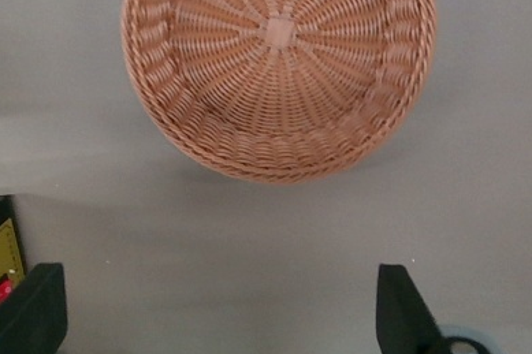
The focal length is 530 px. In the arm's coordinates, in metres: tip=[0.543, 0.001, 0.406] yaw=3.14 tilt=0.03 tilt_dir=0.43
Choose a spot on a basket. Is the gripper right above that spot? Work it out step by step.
Basket: at (279, 25)
Spot straight below the gripper: (262, 85)
Gap right in the image ≈ 0.018 m
Gap up in the image ≈ 0.061 m
Image right, in the arm's axes = (cos(yaw), sin(yaw)) = (cos(3.14), sin(3.14)) = (-1.000, 0.002)
Image up, in the arm's axes = (-sin(yaw), cos(yaw)) = (-0.002, -1.000)
Move = gap right × image right + gap up × image up = 0.018 × (-1.000, 0.002) + 0.061 × (-0.002, -1.000) = (-0.018, -0.061) m
New position = tip + move = (0.543, 0.001) + (-0.018, -0.061) = (0.525, -0.060) m
Distance to move = √((-0.018)² + (-0.061)²) = 0.064 m
Lined up (within 0.02 m)? 0.064 ≥ 0.02, so no
